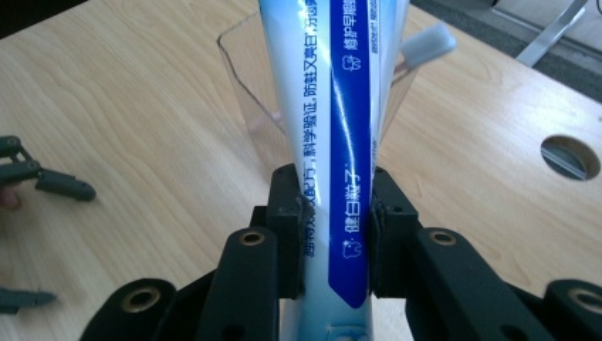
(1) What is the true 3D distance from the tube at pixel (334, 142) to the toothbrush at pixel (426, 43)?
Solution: roughly 119 millimeters
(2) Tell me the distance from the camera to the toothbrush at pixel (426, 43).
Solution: roughly 165 millimeters
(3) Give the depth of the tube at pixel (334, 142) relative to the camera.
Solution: roughly 82 millimeters
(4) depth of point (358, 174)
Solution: roughly 81 millimeters
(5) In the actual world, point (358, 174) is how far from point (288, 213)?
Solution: roughly 21 millimeters
